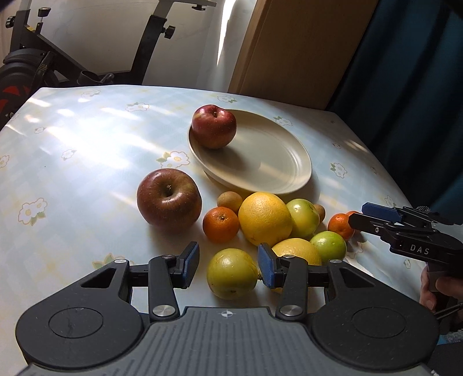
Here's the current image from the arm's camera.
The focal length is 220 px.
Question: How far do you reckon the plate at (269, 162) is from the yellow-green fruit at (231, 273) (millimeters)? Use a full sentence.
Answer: The 3D distance between the plate and the yellow-green fruit comes to 217 millimetres.

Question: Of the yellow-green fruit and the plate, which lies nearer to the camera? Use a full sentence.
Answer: Of the yellow-green fruit and the plate, the camera is closer to the yellow-green fruit.

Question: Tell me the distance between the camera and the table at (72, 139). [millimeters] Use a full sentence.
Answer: Along the camera's viewing axis, the table is 273 millimetres out.

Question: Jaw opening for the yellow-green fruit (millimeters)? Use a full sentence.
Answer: The real-world width of the yellow-green fruit is close to 45 millimetres.

